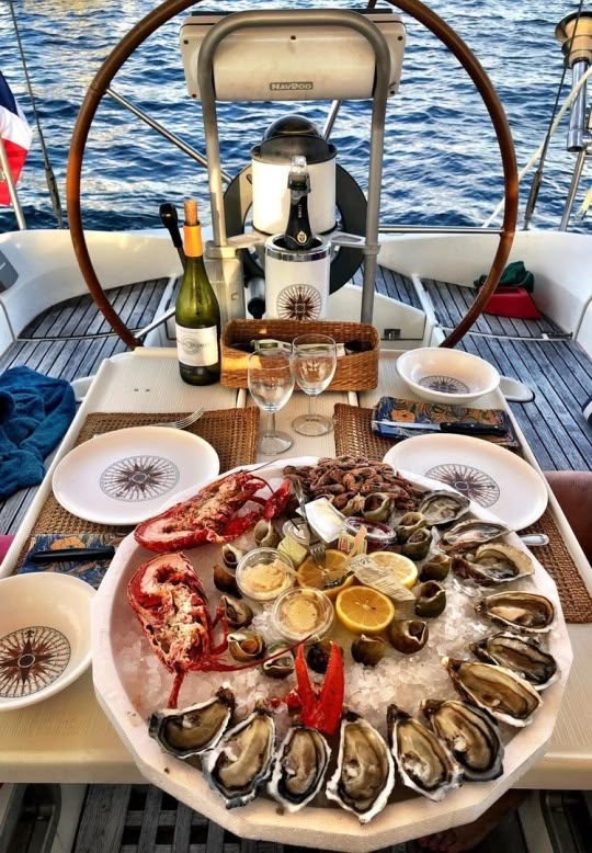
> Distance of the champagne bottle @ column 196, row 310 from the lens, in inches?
61.4 inches
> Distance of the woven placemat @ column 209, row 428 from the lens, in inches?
57.0 inches
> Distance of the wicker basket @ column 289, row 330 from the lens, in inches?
60.5 inches
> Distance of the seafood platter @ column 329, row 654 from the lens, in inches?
40.2 inches
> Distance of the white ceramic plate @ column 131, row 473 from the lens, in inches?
53.5 inches
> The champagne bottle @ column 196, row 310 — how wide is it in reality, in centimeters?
6.8 centimeters
